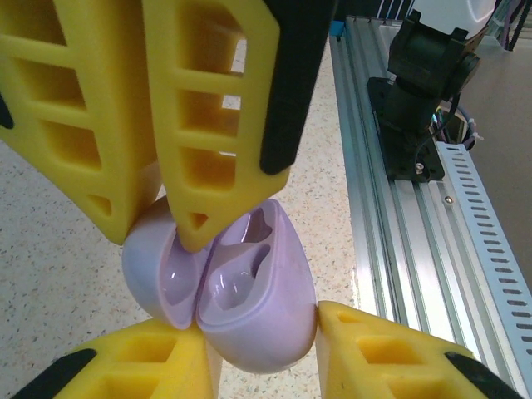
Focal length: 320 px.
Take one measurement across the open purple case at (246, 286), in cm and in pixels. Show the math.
Physical size ~ 4.5 cm
Edge pixels: (130, 292), (313, 284)
Size in the image = sqrt((313 - 130)**2 + (292 - 284)**2) = 183 px
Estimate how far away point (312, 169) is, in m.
0.39
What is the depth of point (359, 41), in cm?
57.7
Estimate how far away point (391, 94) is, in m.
0.41
